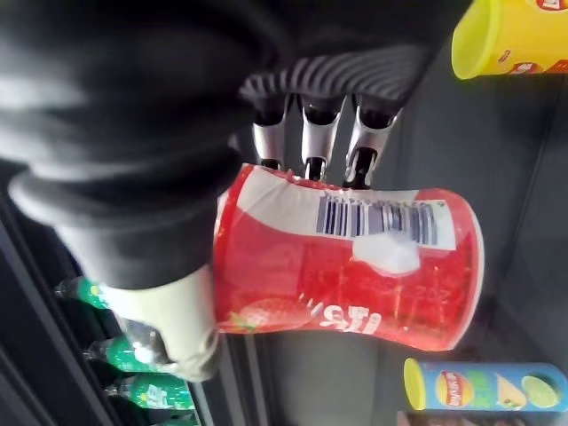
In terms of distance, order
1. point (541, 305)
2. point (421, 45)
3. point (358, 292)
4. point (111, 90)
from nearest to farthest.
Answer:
point (111, 90)
point (421, 45)
point (358, 292)
point (541, 305)

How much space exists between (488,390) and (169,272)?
426mm

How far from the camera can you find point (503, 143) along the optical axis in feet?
1.178

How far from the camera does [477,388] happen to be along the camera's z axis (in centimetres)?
32.0

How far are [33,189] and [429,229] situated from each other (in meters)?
0.109

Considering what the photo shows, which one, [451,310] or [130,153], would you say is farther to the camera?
[451,310]

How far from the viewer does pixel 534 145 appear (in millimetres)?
352

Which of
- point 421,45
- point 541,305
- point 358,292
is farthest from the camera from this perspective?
point 541,305

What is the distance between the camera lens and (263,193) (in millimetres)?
93

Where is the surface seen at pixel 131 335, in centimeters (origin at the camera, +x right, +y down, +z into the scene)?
(-3.8, 2.9, 7.0)

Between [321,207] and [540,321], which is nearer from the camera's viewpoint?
[321,207]

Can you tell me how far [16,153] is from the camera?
0.143 feet

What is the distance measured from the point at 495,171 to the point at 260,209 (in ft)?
1.421

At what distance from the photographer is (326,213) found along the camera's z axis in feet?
0.312

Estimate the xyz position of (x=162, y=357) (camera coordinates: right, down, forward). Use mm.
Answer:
(-31, 37, 74)

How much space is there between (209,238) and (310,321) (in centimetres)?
4.7

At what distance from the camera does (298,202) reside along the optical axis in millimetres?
95

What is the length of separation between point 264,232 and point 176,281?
3.3 cm

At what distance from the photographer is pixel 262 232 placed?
0.088 m

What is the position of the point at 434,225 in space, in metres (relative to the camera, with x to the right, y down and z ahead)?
(0.056, 0.001, 0.095)

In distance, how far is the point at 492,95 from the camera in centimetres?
33.5

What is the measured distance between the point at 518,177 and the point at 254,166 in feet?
1.476
